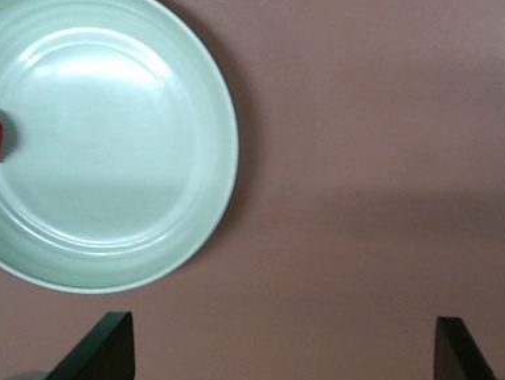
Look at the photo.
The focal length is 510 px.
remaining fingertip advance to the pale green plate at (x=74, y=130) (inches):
6.9
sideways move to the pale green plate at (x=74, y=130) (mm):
left: 148
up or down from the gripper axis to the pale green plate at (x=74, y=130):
up
